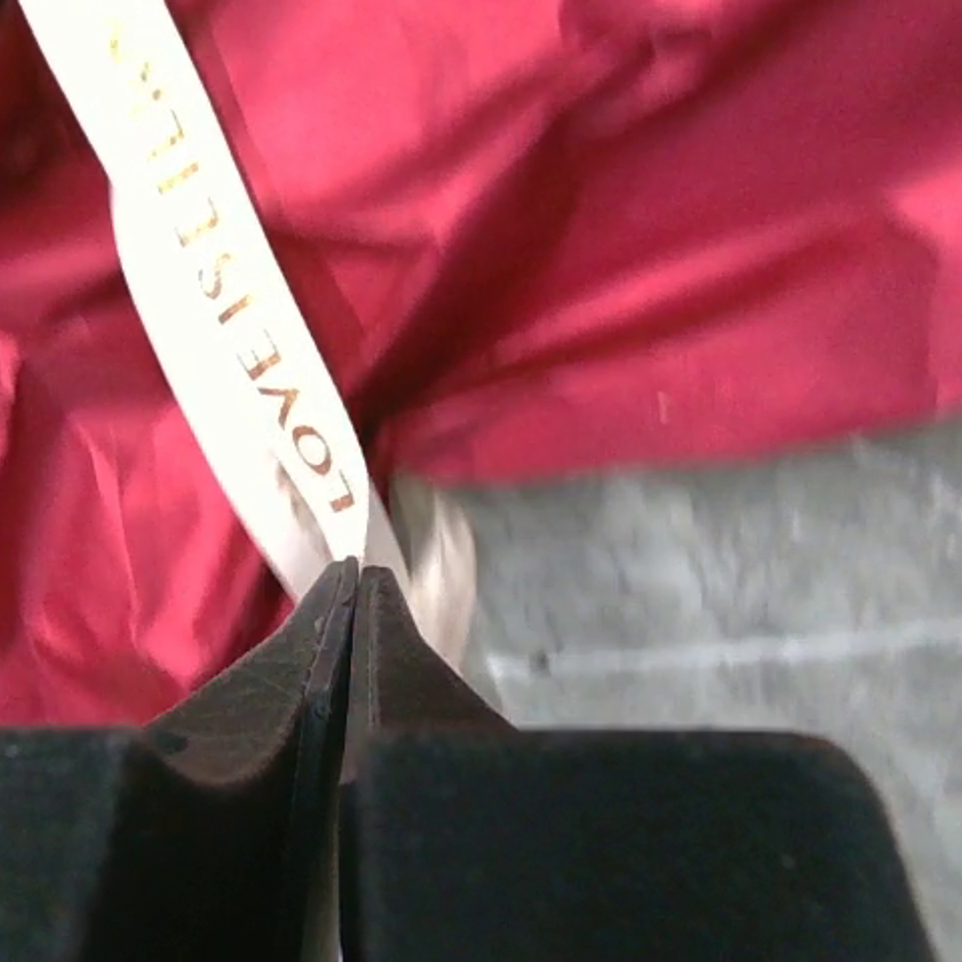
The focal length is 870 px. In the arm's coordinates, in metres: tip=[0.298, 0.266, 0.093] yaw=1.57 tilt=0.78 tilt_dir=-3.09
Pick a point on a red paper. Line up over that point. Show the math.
Red paper: at (678, 229)
Spot straight below the gripper: (386, 520)
Offset right in the image ~ 0.062 m
Offset up in the image ~ 0.066 m
Image right, in the arm's axes = (cos(yaw), sin(yaw)) = (cos(1.57), sin(1.57)) = (0.001, 1.000)
Image up, in the arm's axes = (-sin(yaw), cos(yaw)) = (-1.000, 0.001)
Move = offset right * image right + offset up * image up = 0.062 * (0.001, 1.000) + 0.066 * (-1.000, 0.001) = (-0.066, 0.062) m
Goal = tip + move = (0.298, 0.266) + (-0.066, 0.062) = (0.232, 0.328) m
Length of the move = sqrt((-0.066)**2 + 0.062**2) = 0.091 m
Lined up already (within 0.02 m)? 0.091 >= 0.02, so no
